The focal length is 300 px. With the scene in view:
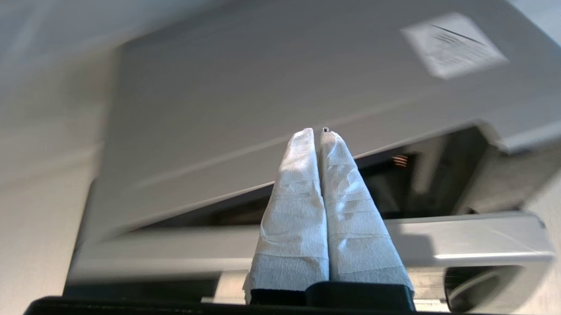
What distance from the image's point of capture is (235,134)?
11.76 inches

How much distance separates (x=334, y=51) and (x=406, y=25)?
0.253 ft

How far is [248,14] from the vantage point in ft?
1.35

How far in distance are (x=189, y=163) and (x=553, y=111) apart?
1.004ft

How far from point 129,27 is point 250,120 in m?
0.32

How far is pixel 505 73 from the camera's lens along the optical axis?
0.782 feet

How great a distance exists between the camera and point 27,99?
552mm

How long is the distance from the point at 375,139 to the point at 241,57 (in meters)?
0.20

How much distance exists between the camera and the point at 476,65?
0.25 meters

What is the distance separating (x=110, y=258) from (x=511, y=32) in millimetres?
410

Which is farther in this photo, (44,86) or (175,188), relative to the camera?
(44,86)

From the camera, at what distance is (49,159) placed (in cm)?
68.4

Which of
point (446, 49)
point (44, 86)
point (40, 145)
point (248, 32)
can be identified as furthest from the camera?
point (40, 145)

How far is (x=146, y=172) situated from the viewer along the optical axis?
310 millimetres

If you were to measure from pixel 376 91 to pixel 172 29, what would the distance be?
34.6 cm

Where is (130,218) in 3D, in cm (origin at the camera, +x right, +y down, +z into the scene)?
(-14.3, 5.8, 28.4)

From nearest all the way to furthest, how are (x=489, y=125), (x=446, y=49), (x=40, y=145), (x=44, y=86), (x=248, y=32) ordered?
(x=489, y=125), (x=446, y=49), (x=248, y=32), (x=44, y=86), (x=40, y=145)

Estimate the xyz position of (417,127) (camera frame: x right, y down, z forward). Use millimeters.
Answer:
(111, -25, 240)

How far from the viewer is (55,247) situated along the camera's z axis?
0.56 m

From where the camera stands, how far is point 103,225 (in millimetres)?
289

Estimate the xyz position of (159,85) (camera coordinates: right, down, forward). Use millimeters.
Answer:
(-158, -95, 389)

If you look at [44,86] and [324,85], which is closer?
[324,85]

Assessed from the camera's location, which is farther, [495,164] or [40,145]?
[40,145]
